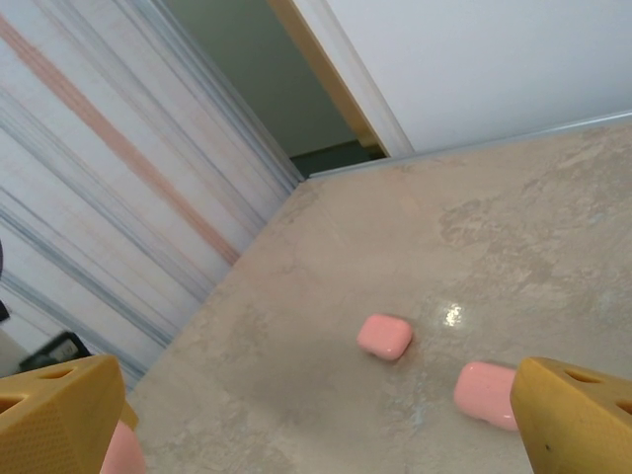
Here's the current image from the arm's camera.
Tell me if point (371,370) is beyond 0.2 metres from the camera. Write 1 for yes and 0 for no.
1

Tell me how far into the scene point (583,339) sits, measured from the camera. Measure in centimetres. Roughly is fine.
30 centimetres

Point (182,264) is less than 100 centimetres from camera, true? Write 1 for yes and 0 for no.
1

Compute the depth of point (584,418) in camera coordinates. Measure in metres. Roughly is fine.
0.07 metres

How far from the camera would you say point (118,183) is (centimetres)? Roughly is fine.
75 centimetres

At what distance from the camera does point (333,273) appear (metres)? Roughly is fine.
0.58 metres

